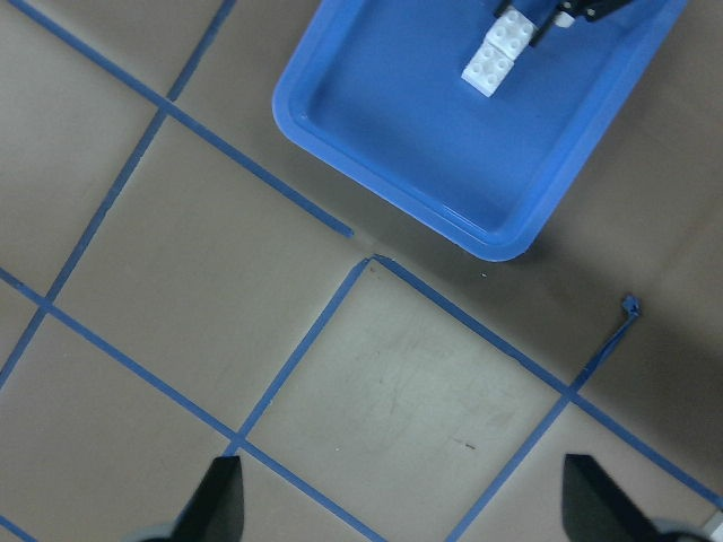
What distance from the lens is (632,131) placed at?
0.48m

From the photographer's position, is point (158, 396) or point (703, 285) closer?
point (703, 285)

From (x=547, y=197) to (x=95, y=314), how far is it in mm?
457

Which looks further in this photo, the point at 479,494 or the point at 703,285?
the point at 479,494

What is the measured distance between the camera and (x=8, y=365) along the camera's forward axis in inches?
21.61

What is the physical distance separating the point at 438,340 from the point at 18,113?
47.2cm

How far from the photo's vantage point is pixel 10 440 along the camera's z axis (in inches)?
22.01

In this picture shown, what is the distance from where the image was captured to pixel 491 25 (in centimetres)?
47.7

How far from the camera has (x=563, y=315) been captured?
0.51m

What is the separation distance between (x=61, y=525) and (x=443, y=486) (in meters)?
0.42

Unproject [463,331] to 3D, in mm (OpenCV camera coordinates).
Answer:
(97, 57, 514)

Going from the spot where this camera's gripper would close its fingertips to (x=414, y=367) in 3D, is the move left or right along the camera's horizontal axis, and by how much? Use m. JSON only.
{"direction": "right", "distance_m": 0.037}

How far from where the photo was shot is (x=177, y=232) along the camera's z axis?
52.0cm

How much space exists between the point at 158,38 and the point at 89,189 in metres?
0.16

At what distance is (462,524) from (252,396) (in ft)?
0.83

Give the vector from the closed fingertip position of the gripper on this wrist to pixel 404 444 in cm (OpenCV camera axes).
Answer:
(2.9, 11.6, 37.2)

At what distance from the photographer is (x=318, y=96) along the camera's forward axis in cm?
49.4

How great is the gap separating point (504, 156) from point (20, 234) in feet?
1.60

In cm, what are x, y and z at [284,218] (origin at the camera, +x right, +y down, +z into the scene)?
(-7.8, -5.4, 51.2)

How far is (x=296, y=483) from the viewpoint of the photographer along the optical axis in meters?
0.55

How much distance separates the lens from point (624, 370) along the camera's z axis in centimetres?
50.9

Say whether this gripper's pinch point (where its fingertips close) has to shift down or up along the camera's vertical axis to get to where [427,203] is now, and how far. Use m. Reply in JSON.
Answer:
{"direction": "up", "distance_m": 0.122}

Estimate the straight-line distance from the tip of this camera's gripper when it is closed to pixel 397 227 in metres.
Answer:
0.36

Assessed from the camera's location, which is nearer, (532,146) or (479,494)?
(532,146)

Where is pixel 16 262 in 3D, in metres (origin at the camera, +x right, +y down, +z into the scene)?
(-0.356, -0.011, 0.535)
